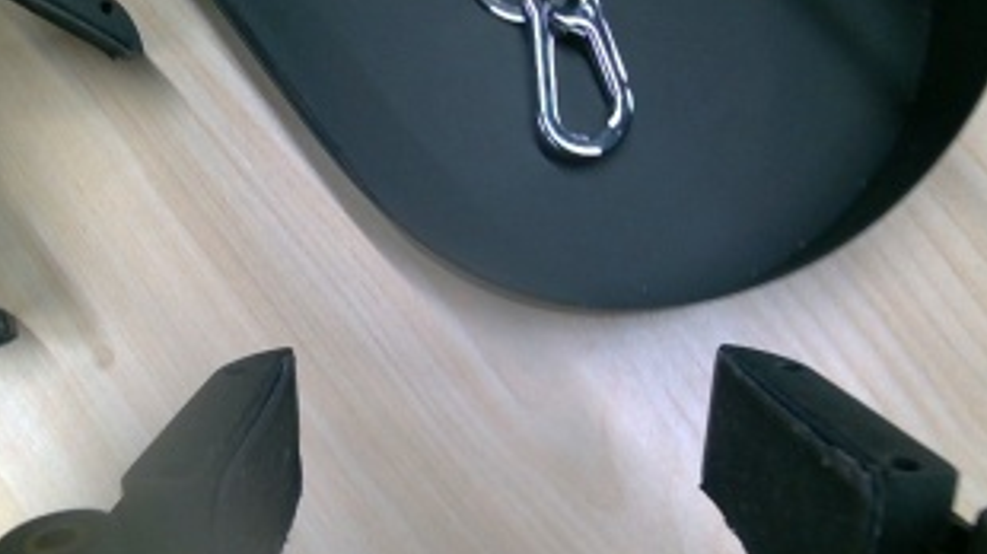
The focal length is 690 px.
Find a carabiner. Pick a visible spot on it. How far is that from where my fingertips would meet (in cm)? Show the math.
Where the fingertips would meet: pixel (499, 393), depth ≈ 11.2 cm
Carabiner: pixel (561, 11), depth ≈ 17.1 cm
Ahead = object depth − fingertip depth = 17.1 − 11.2 = 5.9 cm
Right of the fingertips ≈ 2.0 cm
Down from the fingertips ≈ -9.1 cm
Straight-line distance = √(ahead² + right² + down²) = √(5.9² + 2.0² + (-9.1)²) = 11.0 cm
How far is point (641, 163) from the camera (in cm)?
17.1
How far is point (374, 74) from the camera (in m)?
0.177
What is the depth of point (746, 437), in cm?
9.0
